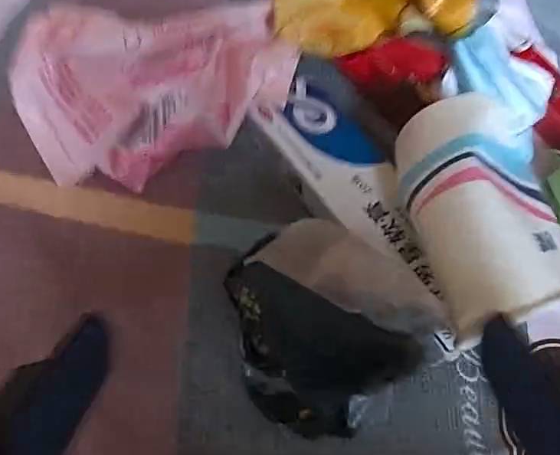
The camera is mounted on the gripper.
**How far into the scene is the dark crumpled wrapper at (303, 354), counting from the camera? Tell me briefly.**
134 millimetres from the camera.

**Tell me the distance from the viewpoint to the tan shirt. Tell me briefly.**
The camera can't see the tan shirt from here.

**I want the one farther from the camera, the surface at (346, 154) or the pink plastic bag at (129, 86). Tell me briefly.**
The surface at (346, 154), by depth.

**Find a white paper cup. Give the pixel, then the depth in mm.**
(479, 217), 137 millimetres

